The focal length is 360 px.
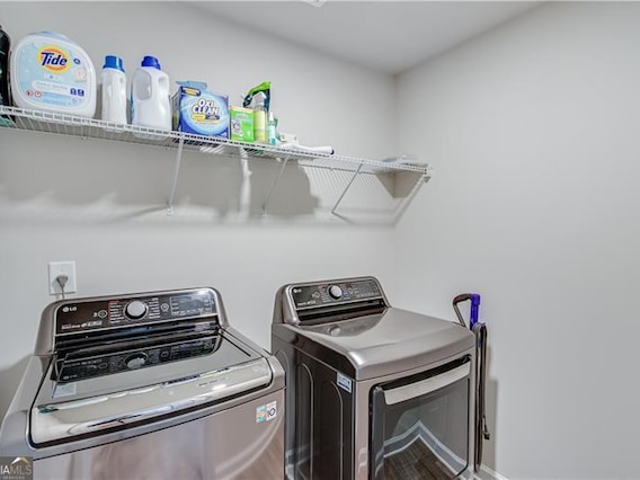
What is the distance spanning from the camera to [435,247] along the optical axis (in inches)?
83.7

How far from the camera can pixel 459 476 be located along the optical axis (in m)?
1.42

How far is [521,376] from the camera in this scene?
5.69 feet

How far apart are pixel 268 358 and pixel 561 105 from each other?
1.62 metres

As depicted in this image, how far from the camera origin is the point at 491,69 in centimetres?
182

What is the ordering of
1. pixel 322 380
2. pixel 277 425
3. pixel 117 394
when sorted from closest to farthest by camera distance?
pixel 117 394 → pixel 277 425 → pixel 322 380

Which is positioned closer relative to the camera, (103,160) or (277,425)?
(277,425)

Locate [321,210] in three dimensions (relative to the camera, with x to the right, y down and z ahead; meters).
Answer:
(0.01, -0.17, 2.08)

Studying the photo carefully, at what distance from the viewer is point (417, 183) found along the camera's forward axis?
223 cm

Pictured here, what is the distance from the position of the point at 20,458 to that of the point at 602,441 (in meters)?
1.96

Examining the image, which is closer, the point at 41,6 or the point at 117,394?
the point at 117,394

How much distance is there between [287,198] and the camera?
6.40 feet

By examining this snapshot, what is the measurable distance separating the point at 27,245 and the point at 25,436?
33.9 inches

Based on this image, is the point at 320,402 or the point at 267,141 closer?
the point at 320,402

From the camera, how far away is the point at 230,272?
1.78 metres

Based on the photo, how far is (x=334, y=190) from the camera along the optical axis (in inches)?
83.8

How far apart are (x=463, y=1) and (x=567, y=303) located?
1437 millimetres

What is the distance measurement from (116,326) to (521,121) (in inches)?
76.6

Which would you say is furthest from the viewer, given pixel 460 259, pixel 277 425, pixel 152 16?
pixel 460 259

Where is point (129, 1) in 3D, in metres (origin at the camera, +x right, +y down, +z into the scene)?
(-0.81, -1.01, 1.52)

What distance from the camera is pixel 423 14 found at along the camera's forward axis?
1.71 m

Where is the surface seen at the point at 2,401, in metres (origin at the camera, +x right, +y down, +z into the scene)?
(-1.16, 0.59, 1.31)

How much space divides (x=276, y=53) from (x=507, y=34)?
1.17 m
